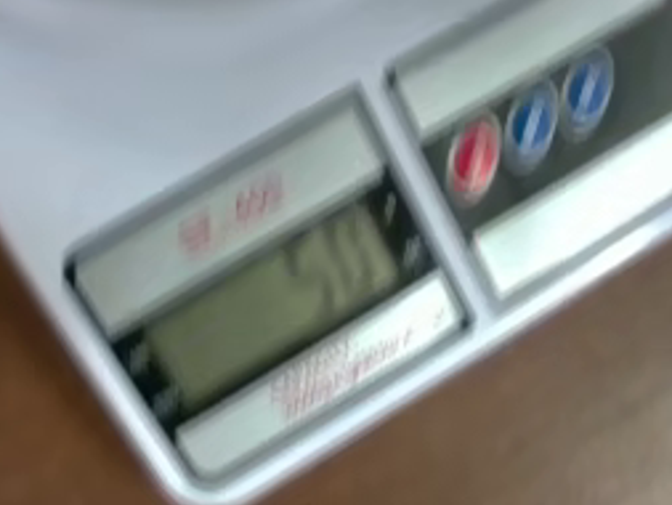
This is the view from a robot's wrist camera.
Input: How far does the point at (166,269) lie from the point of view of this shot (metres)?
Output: That's 0.168 metres.
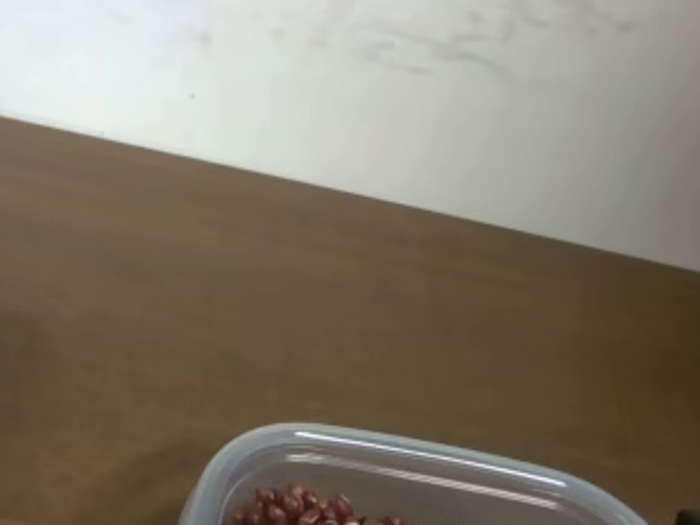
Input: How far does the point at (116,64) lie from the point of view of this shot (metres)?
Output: That's 0.572 metres.
